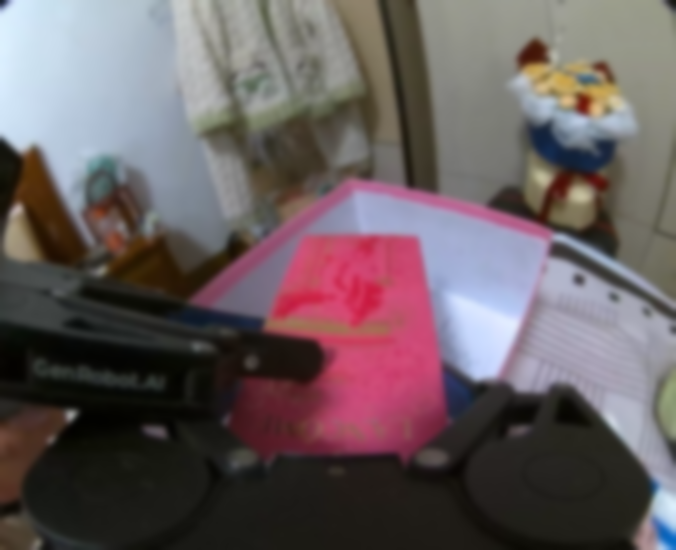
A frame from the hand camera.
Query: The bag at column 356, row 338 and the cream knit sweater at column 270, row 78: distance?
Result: Roughly 874 millimeters.
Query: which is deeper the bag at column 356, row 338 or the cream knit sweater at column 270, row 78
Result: That would be the cream knit sweater.
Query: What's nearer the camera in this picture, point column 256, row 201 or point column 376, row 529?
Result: The nearer one is point column 376, row 529.
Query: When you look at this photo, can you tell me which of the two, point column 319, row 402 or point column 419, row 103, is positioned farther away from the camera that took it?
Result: It's point column 419, row 103.
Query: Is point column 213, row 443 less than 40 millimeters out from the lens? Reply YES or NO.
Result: NO
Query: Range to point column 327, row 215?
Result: Approximately 318 millimeters.
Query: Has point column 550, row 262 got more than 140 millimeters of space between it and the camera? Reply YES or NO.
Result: YES
